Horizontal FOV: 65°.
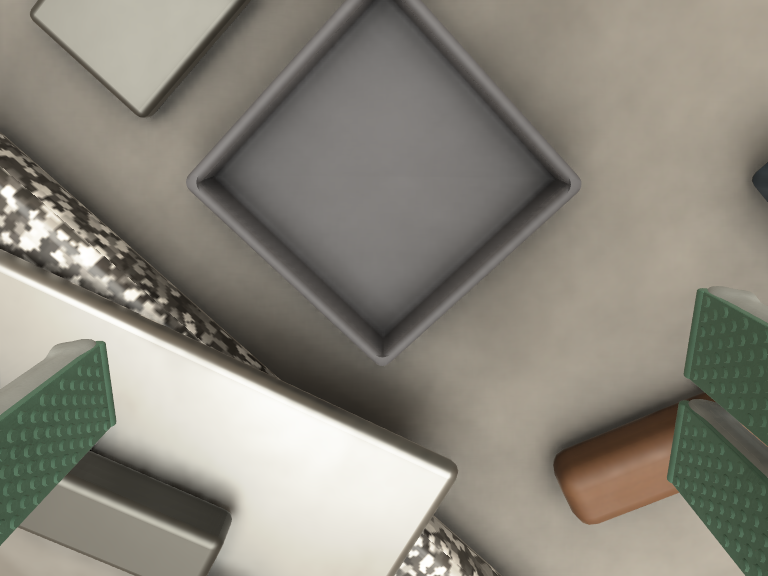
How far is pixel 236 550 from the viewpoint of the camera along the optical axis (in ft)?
0.782

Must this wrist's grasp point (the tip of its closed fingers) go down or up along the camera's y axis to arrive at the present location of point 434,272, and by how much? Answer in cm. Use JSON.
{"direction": "up", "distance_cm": 3.4}

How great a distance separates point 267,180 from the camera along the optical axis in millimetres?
229

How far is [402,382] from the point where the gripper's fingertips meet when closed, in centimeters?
8.5

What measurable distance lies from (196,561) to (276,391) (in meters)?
0.067

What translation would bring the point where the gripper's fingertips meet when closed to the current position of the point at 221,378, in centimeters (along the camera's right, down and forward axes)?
(-6.2, 0.5, 4.3)

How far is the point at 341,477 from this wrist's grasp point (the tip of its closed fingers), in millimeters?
73

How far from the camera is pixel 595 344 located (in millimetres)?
251

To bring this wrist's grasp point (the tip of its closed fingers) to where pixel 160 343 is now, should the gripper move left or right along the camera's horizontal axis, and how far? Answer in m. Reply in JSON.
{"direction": "left", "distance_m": 0.083}

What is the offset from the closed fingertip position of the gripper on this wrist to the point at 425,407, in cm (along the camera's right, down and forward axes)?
(1.5, 2.4, 8.8)

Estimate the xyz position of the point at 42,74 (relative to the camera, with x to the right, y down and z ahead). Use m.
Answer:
(-0.128, -0.080, 0.224)

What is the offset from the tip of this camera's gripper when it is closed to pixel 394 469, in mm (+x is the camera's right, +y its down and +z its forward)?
(1, 41, 53)

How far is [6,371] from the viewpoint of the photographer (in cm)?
21.8

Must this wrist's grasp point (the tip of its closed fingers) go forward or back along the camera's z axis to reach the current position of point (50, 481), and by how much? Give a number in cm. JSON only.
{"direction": "back", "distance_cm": 3.0}

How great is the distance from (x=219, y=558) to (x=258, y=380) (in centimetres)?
8.0

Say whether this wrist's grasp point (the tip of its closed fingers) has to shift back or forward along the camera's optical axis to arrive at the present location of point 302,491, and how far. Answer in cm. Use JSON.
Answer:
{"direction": "forward", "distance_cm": 5.7}

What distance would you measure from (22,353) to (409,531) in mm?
159

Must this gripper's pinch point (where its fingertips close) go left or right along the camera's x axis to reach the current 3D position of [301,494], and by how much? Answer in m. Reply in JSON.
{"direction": "left", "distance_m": 0.035}

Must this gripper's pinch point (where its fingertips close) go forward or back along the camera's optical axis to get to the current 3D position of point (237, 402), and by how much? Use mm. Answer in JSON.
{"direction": "forward", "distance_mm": 46}

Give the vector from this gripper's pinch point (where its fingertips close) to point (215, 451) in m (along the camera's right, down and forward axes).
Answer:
(-0.067, 0.034, 0.052)
